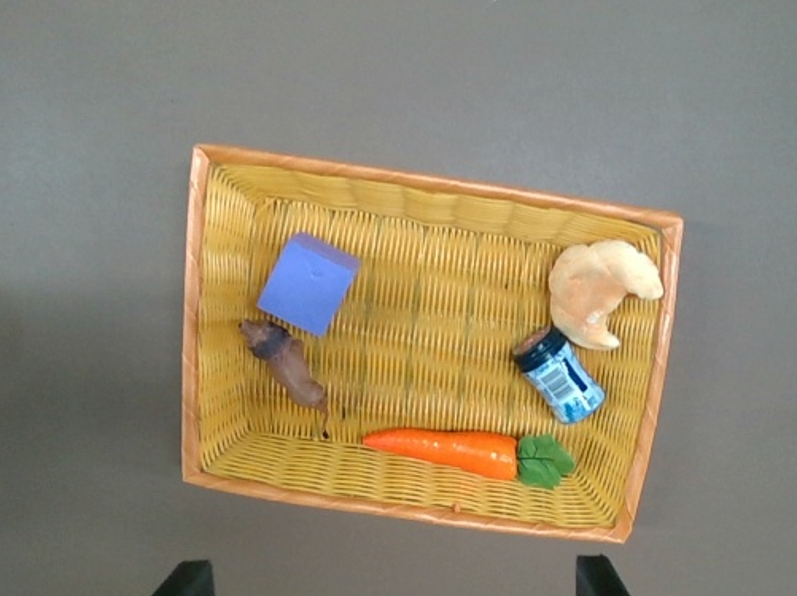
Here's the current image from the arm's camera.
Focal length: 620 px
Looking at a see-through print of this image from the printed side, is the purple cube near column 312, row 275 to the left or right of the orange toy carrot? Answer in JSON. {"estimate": "left"}
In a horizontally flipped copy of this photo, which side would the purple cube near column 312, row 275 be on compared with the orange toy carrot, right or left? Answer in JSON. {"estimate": "right"}
